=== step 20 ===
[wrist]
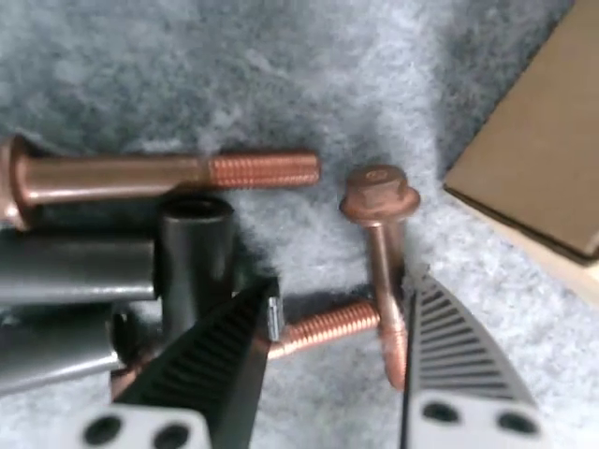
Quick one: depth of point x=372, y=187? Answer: 11.3 cm
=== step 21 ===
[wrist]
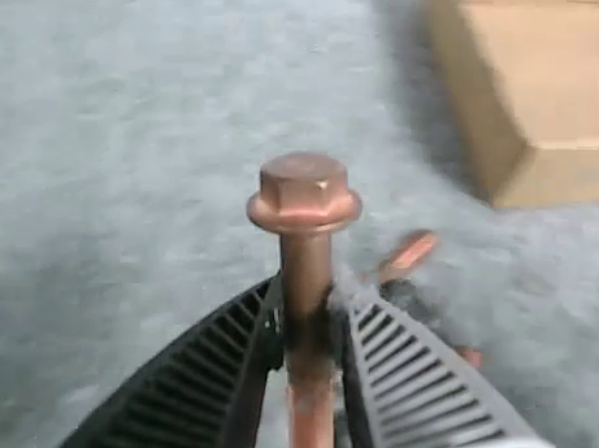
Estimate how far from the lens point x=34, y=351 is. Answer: 23.6 cm
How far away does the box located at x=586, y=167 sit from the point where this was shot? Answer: 25.5 cm
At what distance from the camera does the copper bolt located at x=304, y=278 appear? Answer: 11.5 cm
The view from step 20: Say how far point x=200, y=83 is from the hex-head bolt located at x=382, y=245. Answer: 6.8 cm
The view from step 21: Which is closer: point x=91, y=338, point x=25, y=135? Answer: point x=91, y=338
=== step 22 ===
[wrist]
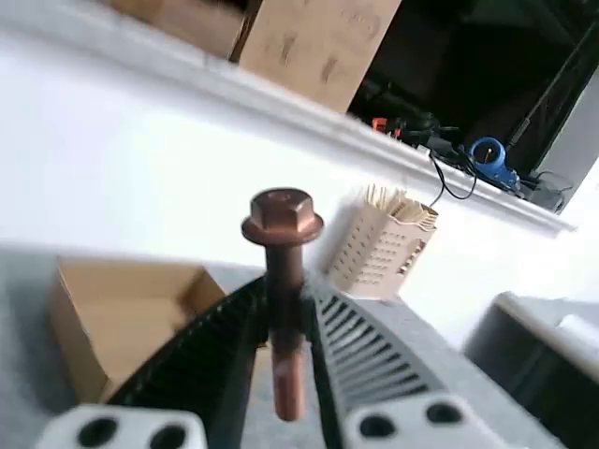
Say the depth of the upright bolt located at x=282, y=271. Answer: 11.6 cm
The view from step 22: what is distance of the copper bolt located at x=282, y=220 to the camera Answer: 10.8 cm
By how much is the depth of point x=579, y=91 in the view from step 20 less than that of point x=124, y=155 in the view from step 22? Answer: 37.7 cm
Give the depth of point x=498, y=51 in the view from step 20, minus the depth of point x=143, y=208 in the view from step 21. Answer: -15.4 cm
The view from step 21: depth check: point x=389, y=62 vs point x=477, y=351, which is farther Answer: point x=389, y=62
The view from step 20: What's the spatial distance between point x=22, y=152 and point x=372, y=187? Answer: 8.7 cm
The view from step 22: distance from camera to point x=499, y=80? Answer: 110.5 cm
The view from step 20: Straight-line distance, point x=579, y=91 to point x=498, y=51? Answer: 2.5 cm
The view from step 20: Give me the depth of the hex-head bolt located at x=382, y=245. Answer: 12.5 cm
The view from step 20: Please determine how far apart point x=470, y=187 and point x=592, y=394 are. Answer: 11.0 cm
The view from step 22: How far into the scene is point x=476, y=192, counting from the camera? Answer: 86.3 cm
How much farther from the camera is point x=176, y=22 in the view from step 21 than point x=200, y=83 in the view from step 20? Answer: 23.1 cm
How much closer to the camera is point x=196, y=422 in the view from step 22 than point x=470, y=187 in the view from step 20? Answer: 4.8 cm
